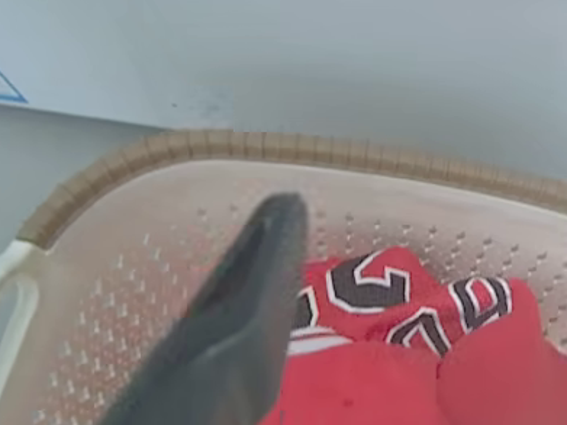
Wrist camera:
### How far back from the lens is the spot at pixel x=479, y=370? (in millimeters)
Estimated at 277 mm.

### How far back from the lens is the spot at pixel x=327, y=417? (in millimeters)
Estimated at 254 mm.

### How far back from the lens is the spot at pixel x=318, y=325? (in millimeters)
Estimated at 295 mm.

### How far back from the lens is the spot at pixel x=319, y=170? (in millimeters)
Estimated at 292 mm.

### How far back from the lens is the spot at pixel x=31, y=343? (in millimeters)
Estimated at 297 mm.

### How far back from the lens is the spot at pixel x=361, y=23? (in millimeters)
Estimated at 291 mm.

